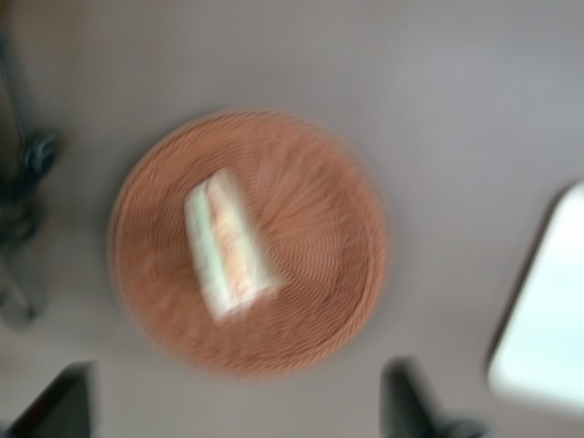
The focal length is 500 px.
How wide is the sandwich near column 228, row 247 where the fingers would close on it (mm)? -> Approximately 63 mm.
